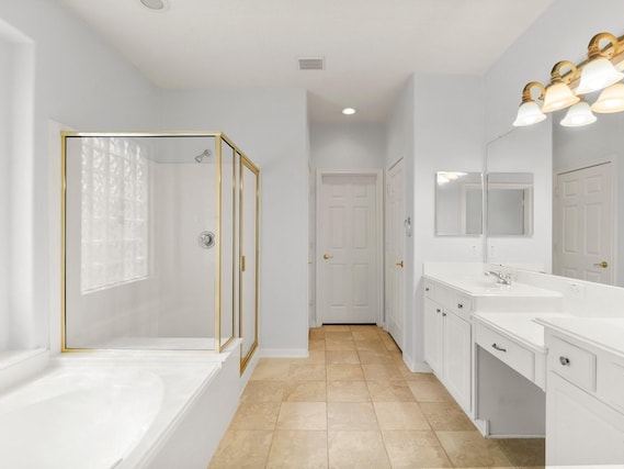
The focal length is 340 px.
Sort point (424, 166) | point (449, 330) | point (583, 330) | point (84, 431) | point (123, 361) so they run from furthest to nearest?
point (424, 166)
point (449, 330)
point (123, 361)
point (84, 431)
point (583, 330)

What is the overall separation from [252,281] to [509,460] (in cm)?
222

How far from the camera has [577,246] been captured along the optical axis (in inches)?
70.8

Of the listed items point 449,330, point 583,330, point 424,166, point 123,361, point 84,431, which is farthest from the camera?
point 424,166

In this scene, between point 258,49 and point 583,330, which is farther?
point 258,49

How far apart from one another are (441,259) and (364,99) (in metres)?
1.82

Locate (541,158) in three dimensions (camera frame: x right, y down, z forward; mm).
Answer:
(1478, -487, 2122)

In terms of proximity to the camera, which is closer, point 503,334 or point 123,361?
point 503,334

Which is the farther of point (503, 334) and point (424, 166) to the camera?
point (424, 166)

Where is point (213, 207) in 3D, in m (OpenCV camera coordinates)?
(-0.63, -0.18, 2.19)

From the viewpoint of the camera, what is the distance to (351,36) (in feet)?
7.81

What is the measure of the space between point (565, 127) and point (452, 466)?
197cm

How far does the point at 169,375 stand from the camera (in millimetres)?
1784

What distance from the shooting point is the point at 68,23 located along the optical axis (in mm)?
2138

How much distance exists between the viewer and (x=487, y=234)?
112 inches

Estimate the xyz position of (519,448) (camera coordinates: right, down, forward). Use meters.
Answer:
(1.17, 1.20, 1.86)

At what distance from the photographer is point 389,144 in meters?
4.01

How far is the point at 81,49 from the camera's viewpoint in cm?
224

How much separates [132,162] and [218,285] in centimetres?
96

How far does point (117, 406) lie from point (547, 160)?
271 centimetres

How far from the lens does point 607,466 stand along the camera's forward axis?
1.02m

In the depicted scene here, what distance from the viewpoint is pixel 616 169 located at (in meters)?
1.51

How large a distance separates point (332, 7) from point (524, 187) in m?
1.76
